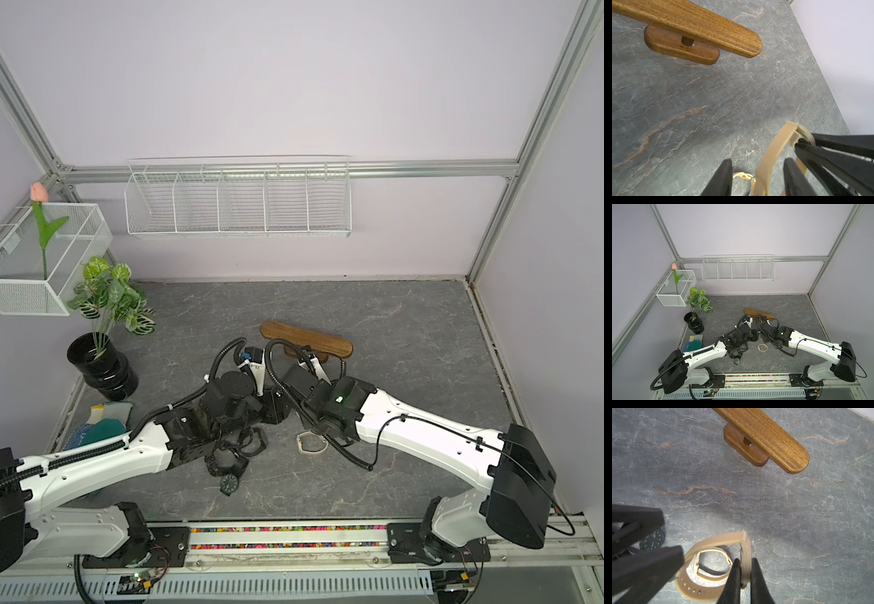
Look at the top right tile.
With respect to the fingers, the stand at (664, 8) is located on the left.
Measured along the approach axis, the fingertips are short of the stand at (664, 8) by 15 cm.
